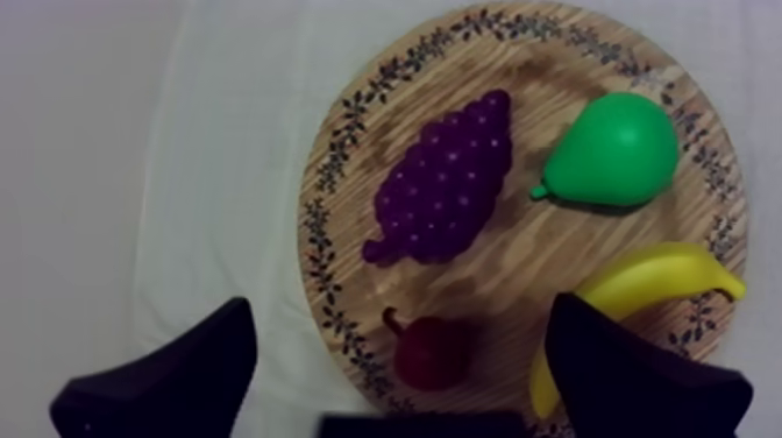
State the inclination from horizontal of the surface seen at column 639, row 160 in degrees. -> approx. 23 degrees
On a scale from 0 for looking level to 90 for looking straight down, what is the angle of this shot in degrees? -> approx. 66 degrees
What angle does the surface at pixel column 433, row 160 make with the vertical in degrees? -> approx. 81 degrees
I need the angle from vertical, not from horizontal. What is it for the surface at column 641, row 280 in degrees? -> approx. 87 degrees
